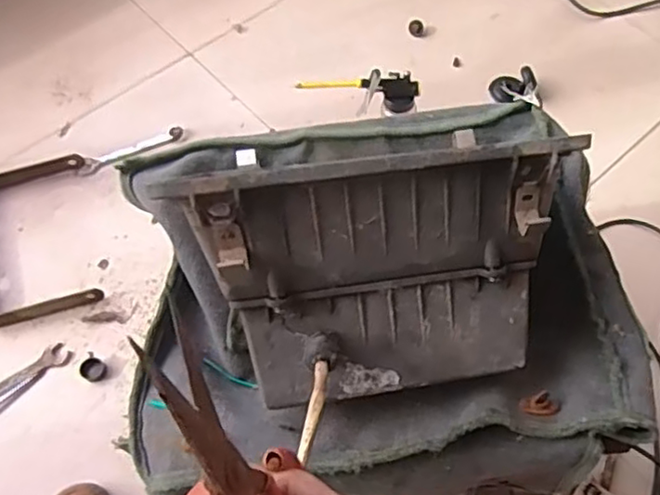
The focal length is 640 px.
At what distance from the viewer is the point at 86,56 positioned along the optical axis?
3.382ft

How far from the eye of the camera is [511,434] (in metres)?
0.434

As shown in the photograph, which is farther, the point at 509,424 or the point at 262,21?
the point at 262,21

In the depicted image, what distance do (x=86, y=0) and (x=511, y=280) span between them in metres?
0.914

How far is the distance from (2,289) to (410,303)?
65.4cm

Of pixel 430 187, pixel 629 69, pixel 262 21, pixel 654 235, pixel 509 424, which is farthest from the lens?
pixel 262 21

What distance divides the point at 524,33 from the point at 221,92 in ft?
1.576

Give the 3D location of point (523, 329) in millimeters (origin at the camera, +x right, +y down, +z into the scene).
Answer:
(135, 57, 431)

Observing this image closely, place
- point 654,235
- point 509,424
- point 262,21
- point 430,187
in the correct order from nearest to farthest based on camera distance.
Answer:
1. point 430,187
2. point 509,424
3. point 654,235
4. point 262,21

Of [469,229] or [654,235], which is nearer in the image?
[469,229]

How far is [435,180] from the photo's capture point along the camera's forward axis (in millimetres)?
380

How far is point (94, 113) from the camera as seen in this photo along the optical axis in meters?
0.998

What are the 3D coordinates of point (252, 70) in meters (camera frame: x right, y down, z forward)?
(-0.111, -0.269, 1.010)

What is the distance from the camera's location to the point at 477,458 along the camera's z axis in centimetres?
44.5

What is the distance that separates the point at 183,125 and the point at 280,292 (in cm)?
61.4

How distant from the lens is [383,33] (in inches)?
40.25

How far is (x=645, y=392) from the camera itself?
42.8 cm

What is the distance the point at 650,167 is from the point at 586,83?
16.0cm

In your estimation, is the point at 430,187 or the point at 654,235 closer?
the point at 430,187

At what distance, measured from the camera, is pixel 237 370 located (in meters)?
0.517

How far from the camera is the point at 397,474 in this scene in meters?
0.453

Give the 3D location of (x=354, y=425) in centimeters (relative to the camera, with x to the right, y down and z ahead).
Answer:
(1.9, 12.9, 46.1)

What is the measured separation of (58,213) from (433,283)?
668 millimetres
